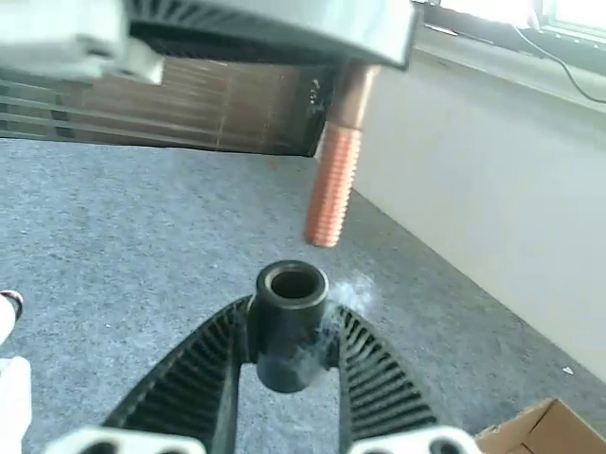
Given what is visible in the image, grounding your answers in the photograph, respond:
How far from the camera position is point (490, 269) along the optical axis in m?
0.532

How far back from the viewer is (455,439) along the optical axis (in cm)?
7.4

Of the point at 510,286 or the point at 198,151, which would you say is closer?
the point at 510,286

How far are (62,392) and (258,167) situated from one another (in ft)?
1.621

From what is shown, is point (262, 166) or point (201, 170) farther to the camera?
point (262, 166)

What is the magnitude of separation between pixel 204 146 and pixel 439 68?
40.1 cm

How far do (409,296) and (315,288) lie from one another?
387mm

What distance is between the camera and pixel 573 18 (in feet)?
1.491

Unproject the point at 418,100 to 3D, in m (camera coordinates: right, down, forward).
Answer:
(0.149, -0.182, 0.616)

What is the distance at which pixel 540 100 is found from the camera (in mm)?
475

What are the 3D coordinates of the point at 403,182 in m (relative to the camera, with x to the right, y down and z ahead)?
(0.135, -0.068, 0.641)

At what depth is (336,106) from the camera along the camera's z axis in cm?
12.3

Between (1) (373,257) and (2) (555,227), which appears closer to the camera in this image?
(2) (555,227)

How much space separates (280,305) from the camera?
0.105m

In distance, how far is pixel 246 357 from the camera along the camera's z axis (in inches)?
4.36

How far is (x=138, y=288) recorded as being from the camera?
0.363m

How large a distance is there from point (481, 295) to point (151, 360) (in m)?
0.393

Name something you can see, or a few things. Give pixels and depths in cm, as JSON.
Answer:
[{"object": "black sleeve", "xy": [289, 301], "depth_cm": 10.6}]
